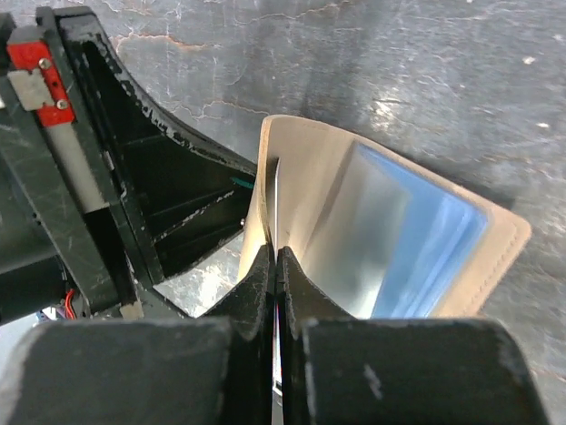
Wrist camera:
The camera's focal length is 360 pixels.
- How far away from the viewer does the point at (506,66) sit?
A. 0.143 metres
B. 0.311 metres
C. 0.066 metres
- A
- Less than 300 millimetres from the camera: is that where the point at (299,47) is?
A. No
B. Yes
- B
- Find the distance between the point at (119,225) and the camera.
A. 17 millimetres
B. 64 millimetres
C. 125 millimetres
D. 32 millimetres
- C
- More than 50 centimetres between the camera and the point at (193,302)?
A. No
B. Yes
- A
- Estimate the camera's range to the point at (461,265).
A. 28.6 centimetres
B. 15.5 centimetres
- B
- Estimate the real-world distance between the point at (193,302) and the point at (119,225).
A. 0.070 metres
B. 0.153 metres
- B
